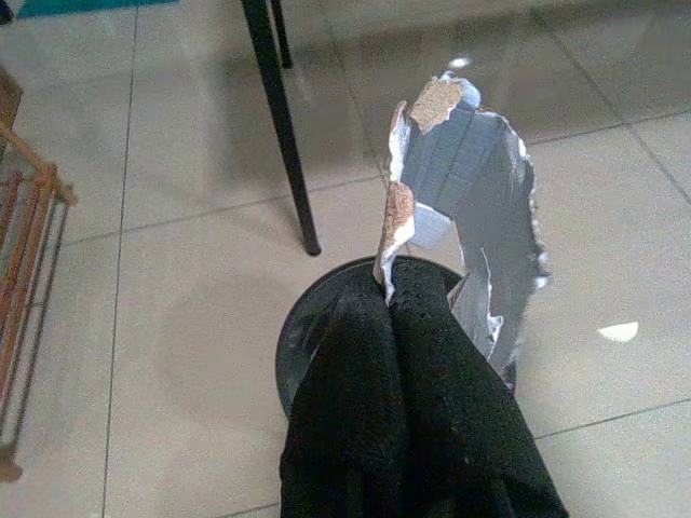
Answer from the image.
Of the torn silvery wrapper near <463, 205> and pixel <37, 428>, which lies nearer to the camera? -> The torn silvery wrapper near <463, 205>
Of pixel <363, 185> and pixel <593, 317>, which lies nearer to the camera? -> Pixel <593, 317>
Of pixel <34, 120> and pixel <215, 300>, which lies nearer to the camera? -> Pixel <215, 300>
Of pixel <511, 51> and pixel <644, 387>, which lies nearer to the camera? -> Pixel <644, 387>
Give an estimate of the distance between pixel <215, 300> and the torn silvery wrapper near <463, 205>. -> 70.1 cm
